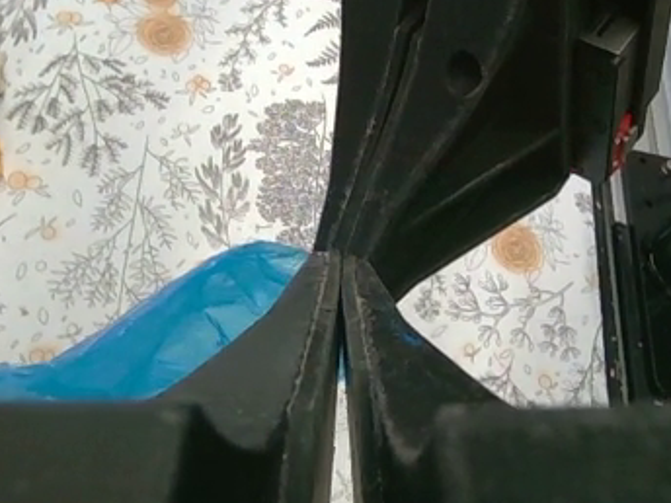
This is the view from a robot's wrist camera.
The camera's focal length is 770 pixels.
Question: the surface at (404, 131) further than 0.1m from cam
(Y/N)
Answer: Y

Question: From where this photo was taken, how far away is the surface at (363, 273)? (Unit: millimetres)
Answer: about 130mm

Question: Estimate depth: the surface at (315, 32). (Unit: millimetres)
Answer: about 596mm

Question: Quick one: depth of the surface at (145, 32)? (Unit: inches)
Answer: about 22.0in

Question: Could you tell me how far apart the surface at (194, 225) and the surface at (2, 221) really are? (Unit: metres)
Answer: about 0.116m

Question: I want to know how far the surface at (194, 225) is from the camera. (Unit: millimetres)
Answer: about 501mm

